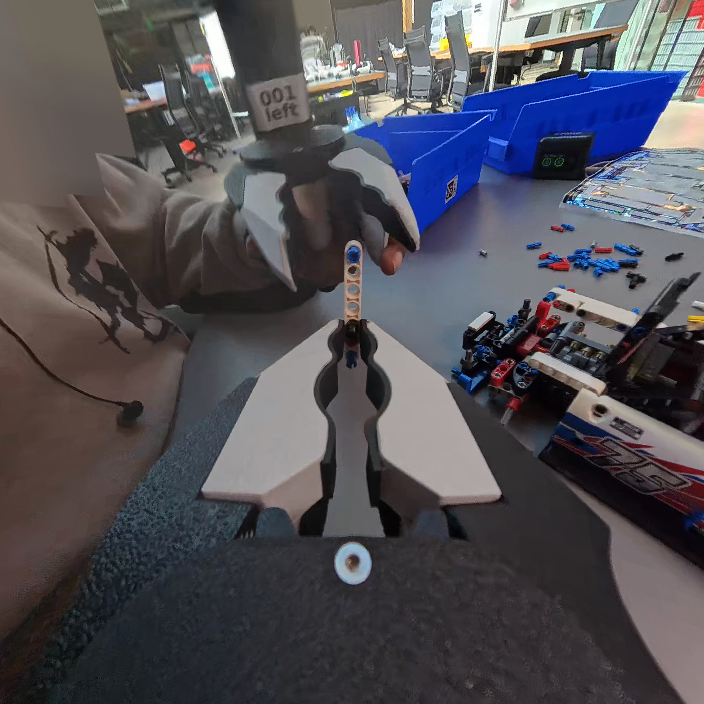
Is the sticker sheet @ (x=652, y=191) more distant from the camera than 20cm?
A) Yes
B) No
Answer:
A
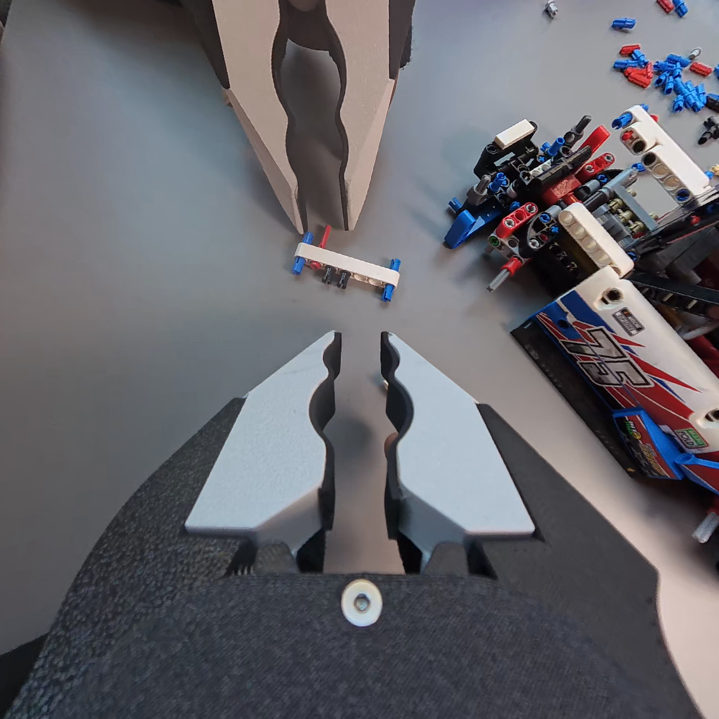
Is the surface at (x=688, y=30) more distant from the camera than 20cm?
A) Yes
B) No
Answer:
A
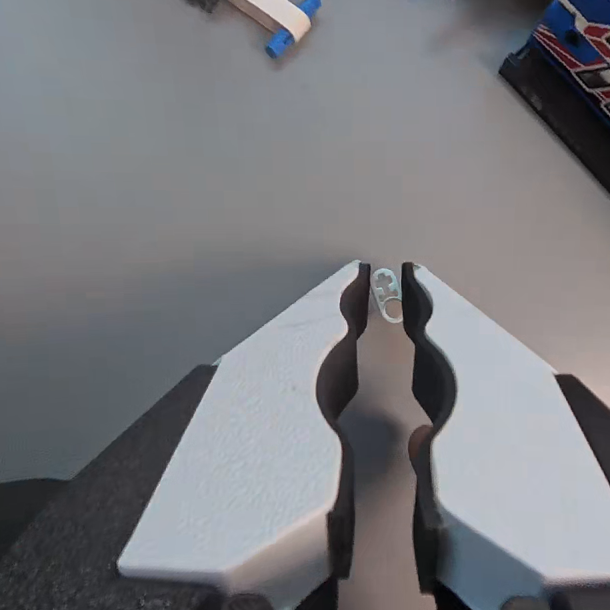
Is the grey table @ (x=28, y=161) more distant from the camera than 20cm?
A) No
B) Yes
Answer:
A
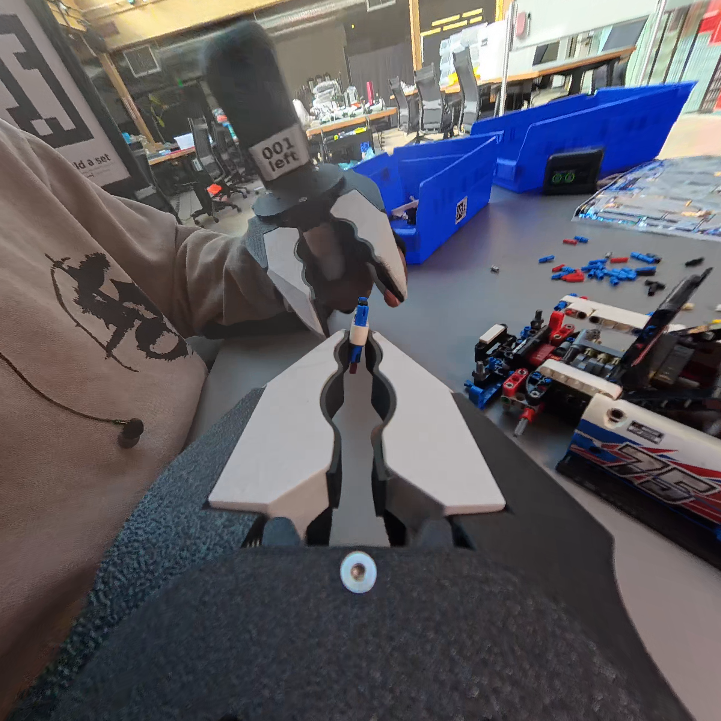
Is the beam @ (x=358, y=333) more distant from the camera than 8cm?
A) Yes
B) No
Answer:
A
